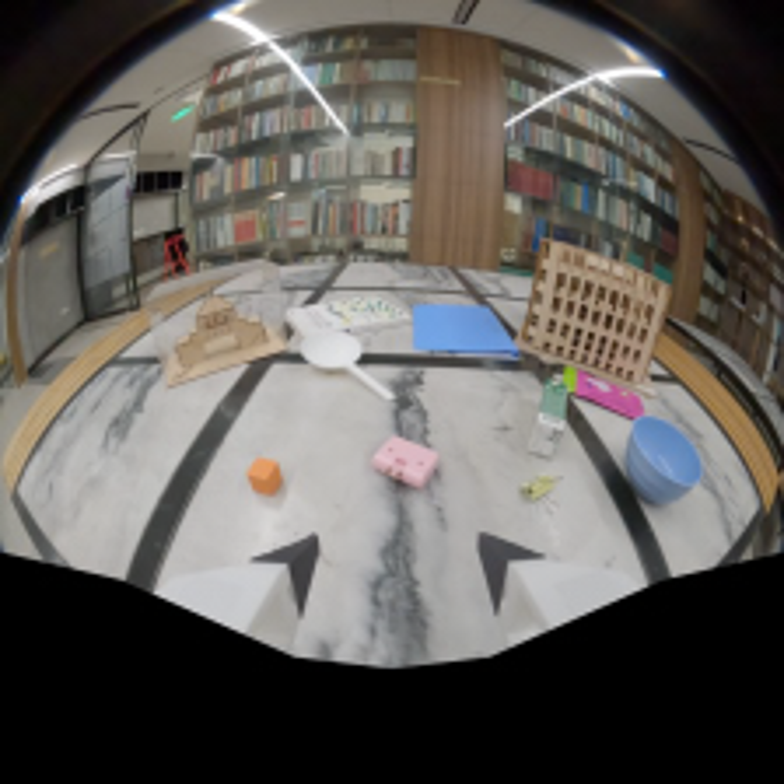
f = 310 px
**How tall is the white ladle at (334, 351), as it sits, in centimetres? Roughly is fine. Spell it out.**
Three centimetres

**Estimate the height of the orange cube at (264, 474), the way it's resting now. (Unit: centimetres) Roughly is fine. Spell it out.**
Three centimetres

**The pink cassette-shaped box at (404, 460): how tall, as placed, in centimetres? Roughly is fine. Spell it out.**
Two centimetres

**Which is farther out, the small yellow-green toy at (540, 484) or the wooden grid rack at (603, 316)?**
The wooden grid rack

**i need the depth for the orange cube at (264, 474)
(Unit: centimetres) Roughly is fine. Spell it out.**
Thirty centimetres

